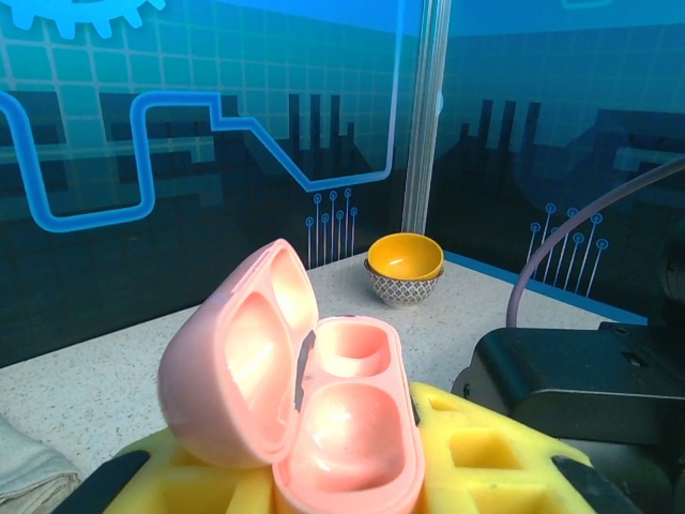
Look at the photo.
[request] distance from camera to point (481,21), in centimeters?
[reply] 72.7 centimetres
[request] What's the as-the-crow-flies distance from the orange bowl at pixel (405,266) to point (481,21), in centimeters?
[reply] 45.7 centimetres
[request] I want to know how far the orange bowl at pixel (405,266) is from the camera. In centimeters, please.
[reply] 65.8 centimetres
[request] I want to know how far point (655,86) is from the pink charging case at pixel (340,428). In centimeters, please.
[reply] 72.3 centimetres
[request] Next: the pink charging case at pixel (340,428) or point (413,80), which is closer to the camera?
[reply] the pink charging case at pixel (340,428)
[request] Need depth of point (550,276) from the camera. In centimeters, please.
[reply] 74.3 centimetres
[request] Guess how far point (655,86) is from the lens. In centimeters, please.
[reply] 57.7 centimetres
